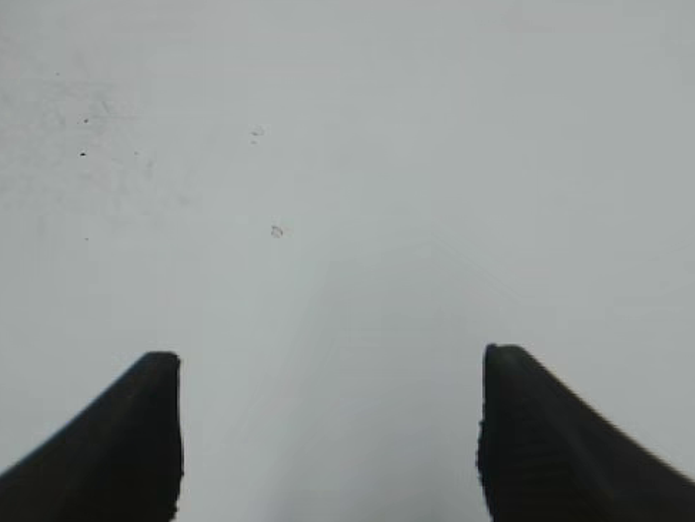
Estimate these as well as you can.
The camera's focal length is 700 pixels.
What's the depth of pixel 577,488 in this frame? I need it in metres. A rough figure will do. 0.08
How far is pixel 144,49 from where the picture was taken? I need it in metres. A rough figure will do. 0.50
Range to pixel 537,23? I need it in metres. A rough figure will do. 0.56
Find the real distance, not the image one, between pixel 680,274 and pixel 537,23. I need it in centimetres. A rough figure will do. 24
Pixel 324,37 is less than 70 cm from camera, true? yep
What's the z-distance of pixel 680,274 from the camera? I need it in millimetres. 420
